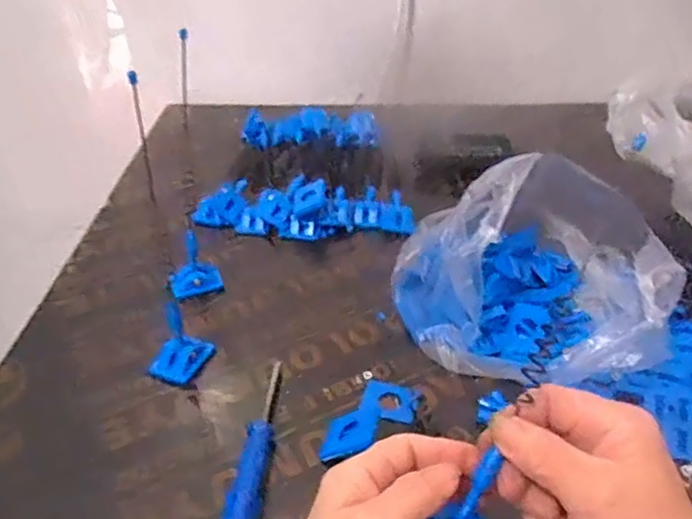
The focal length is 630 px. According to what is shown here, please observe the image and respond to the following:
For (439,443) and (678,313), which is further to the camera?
(678,313)

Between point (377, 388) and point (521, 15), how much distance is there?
1.984 feet

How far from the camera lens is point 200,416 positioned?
0.47 m

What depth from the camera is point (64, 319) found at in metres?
0.55

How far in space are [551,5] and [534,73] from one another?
8.8 cm

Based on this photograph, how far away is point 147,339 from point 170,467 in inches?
5.45

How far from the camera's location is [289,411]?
1.536ft

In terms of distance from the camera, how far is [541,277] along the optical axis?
558 millimetres

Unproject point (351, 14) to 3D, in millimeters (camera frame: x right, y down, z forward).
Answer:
(8, -343, 903)

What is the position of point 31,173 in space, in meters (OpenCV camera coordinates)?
(-0.630, -0.171, 1.278)

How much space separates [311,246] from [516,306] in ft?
0.72

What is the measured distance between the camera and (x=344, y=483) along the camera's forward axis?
0.960 ft

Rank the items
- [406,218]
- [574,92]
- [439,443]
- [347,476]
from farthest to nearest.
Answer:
1. [574,92]
2. [406,218]
3. [439,443]
4. [347,476]

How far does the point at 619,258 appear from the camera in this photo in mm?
521

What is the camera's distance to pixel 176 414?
46.7 centimetres

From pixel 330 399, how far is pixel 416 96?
0.59m

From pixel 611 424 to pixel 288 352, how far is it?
0.28m

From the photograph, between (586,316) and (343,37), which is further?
(343,37)

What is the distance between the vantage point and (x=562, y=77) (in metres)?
0.86

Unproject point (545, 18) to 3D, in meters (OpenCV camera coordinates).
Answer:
(0.261, -0.314, 0.840)

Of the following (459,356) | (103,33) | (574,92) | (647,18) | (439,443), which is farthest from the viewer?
(103,33)

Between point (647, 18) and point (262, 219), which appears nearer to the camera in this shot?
point (262, 219)

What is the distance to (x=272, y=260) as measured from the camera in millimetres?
630
